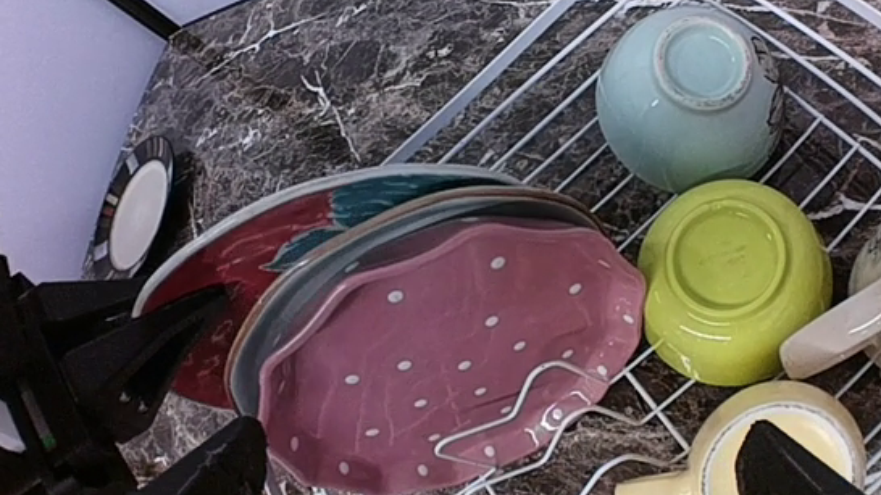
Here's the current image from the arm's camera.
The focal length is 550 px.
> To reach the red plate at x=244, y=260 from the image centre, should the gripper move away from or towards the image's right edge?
away from
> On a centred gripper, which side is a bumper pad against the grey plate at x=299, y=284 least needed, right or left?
right
